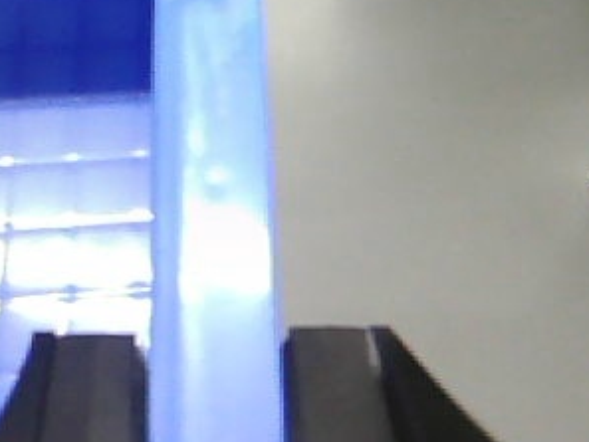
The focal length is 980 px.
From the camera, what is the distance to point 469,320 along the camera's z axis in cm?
136.9

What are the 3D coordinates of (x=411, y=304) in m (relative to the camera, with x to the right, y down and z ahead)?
(0.159, 0.113, 1.382)

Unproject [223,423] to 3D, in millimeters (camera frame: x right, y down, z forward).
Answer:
(-8, 22, 109)

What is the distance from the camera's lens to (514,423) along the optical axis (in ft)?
4.280

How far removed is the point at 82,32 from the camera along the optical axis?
0.305m

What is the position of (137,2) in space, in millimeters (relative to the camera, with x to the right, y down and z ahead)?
(-52, -73, 321)

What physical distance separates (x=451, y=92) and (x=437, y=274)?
0.326 metres

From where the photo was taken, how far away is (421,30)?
164.8 cm

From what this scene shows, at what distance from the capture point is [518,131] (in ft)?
5.013

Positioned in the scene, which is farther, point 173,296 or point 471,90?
point 471,90

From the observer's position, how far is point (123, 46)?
0.315 metres

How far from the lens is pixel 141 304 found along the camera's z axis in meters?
0.336

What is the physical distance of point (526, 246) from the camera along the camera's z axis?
1.427 metres

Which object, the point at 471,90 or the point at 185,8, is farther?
the point at 471,90

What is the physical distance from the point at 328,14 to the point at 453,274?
53.9cm

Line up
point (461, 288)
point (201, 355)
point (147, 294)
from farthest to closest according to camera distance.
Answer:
point (461, 288) > point (147, 294) > point (201, 355)

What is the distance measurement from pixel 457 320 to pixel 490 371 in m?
0.080

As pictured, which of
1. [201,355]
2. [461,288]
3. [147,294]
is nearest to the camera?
[201,355]

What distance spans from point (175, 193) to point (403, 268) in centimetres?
132.0

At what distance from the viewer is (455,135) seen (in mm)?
1531

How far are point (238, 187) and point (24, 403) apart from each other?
0.103 feet

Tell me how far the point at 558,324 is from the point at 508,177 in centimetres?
23.7

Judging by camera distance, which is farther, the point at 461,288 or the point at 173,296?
the point at 461,288
